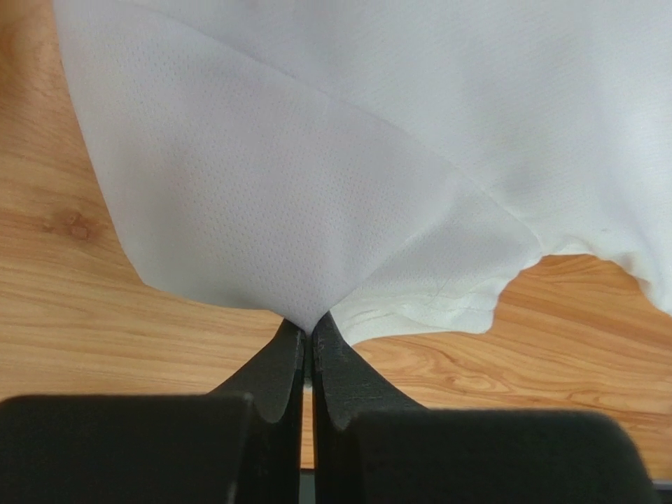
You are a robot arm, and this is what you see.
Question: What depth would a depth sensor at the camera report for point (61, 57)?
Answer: Roughly 4.6 inches

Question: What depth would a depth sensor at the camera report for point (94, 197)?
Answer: Roughly 5.5 inches

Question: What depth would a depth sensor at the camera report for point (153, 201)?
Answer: Roughly 5.4 inches

